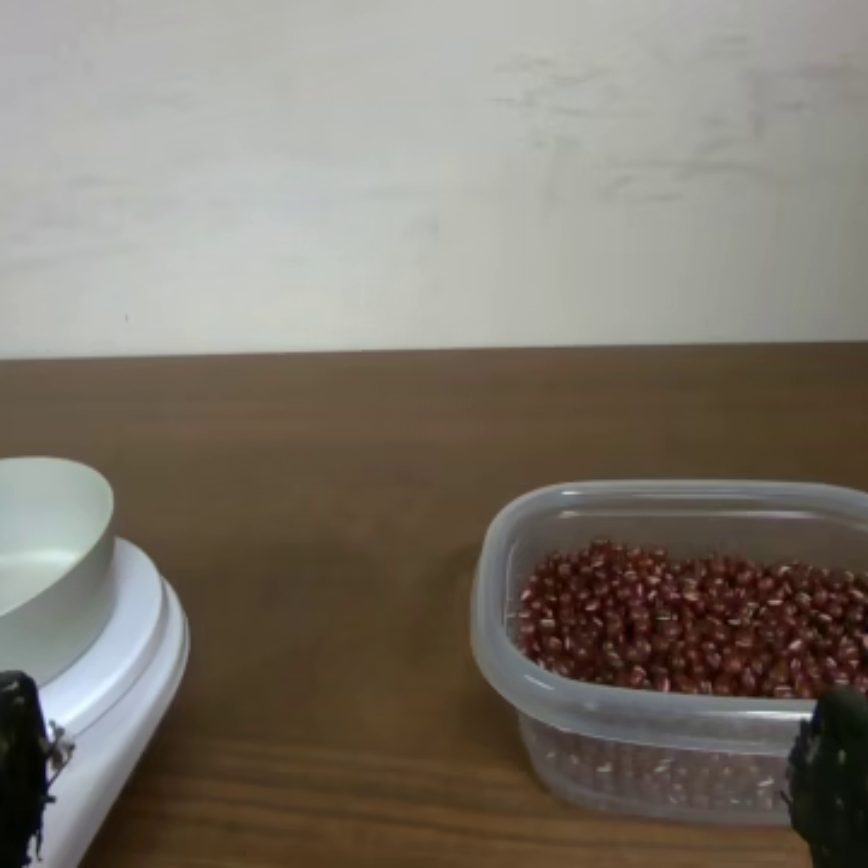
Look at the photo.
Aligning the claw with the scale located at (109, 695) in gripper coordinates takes 12.0 cm left and 13.7 cm down.
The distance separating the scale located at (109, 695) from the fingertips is 23.5 cm.
